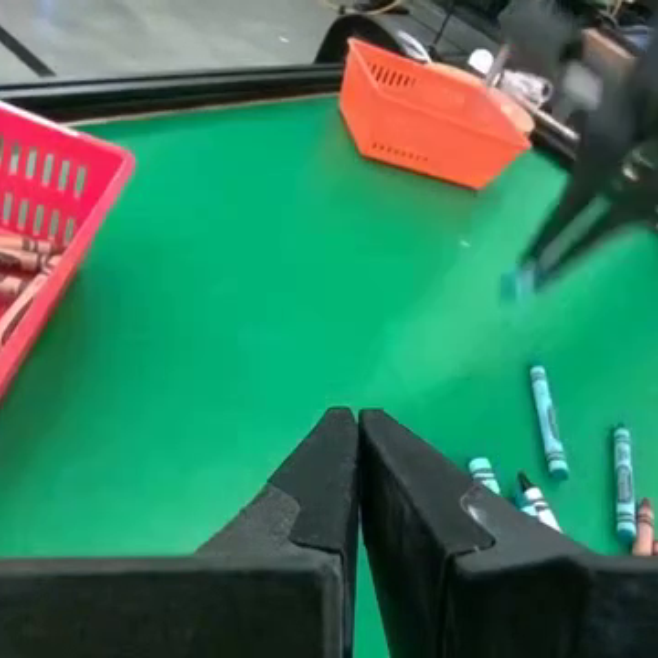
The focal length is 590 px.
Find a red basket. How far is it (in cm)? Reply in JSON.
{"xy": [428, 121], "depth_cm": 47.6}
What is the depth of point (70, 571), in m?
0.035
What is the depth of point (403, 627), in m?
0.076
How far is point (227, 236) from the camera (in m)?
0.348
